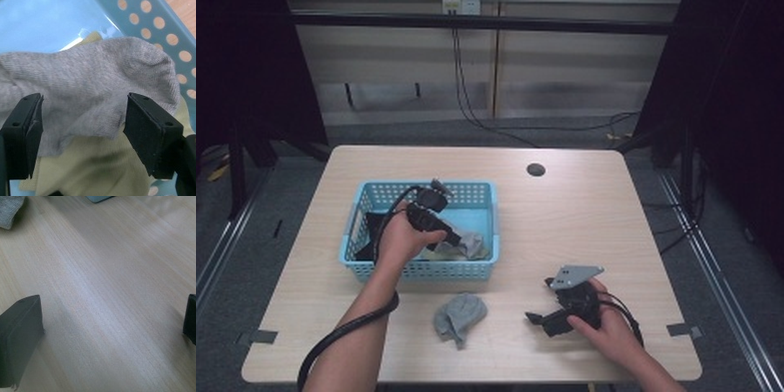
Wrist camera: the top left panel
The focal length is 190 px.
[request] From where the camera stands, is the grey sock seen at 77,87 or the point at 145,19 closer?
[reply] grey sock seen at 77,87
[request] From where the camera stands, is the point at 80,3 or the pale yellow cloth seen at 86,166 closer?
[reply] pale yellow cloth seen at 86,166
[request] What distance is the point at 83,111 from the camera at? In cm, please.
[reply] 12.8
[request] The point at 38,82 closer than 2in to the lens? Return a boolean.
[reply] False
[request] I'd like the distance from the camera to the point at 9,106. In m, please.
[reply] 0.110
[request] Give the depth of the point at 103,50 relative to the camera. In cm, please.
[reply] 14.8
